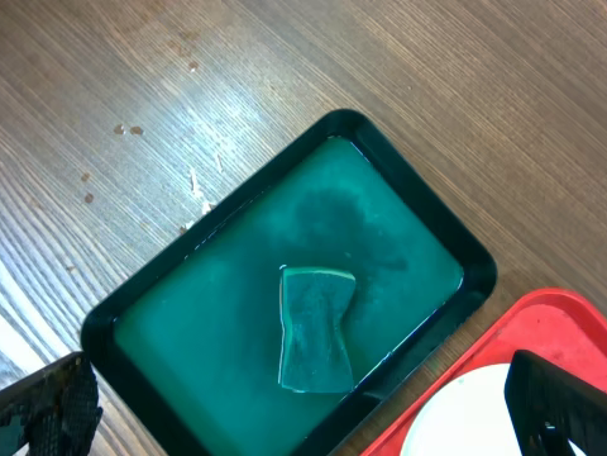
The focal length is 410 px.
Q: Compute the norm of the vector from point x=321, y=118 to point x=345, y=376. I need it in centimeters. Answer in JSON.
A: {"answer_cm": 20.7}
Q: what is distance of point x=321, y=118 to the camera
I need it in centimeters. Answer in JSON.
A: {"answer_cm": 34.7}
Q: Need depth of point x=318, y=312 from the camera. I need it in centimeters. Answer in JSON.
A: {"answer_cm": 31.1}
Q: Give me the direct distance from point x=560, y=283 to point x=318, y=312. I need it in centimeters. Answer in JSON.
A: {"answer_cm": 22.2}
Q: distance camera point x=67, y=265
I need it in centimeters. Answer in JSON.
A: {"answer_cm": 33.1}
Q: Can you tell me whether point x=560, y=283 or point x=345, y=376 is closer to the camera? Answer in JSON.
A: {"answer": "point x=345, y=376"}
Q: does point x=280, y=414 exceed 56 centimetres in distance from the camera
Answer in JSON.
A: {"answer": false}
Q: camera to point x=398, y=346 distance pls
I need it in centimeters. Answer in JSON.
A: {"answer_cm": 33.8}
